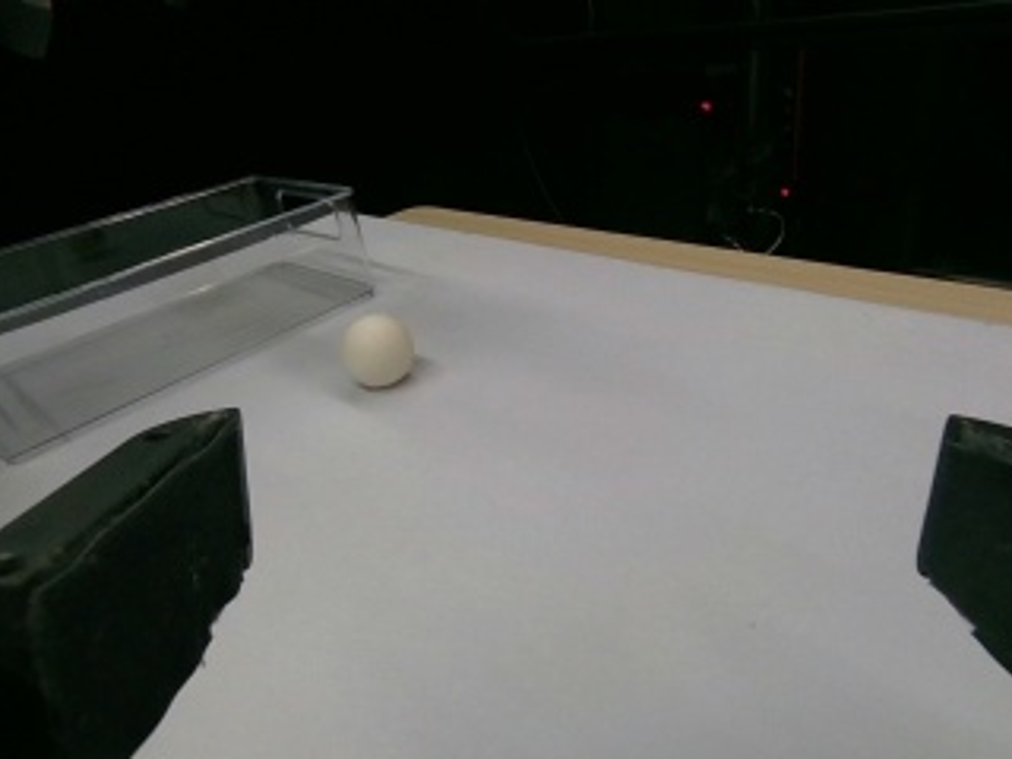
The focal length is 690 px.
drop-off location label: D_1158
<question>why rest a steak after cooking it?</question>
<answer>Resting lets the juices settle back into the meat so less runs out when you cut it.</answer>
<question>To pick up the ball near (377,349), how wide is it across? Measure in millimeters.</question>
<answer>Around 37 mm across.</answer>
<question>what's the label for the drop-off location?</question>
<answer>D_1158</answer>
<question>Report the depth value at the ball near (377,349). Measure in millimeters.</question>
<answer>365 mm from the camera.</answer>
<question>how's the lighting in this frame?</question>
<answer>The background is very dark, while the tabletop is lit well enough to see.</answer>
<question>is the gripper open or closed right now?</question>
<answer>It's open, with a wide gap between the two jaws.</answer>
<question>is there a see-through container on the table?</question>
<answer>Yes, there's a clear container on the left side of the table.</answer>
